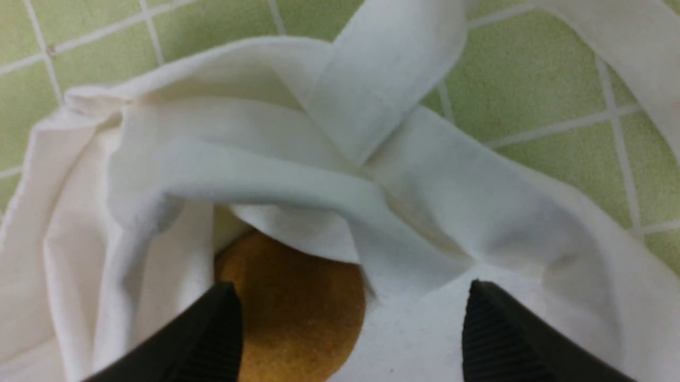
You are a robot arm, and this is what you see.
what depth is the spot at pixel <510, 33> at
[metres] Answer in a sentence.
Measured from the camera, the spot at pixel <510, 33> is 0.146 m away.

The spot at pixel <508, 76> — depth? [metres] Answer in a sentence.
The spot at pixel <508, 76> is at a depth of 0.148 m.

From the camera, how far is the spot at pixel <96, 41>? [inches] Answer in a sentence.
The estimated depth of the spot at pixel <96, 41> from the camera is 6.9 in.

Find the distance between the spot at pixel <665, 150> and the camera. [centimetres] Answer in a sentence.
From the viewpoint of this photo, the spot at pixel <665, 150> is 14.2 cm away.

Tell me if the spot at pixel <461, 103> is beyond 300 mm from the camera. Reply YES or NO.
NO

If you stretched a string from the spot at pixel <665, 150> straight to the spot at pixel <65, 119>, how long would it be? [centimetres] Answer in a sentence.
Taking depth into account, the spot at pixel <665, 150> and the spot at pixel <65, 119> are 17.1 cm apart.

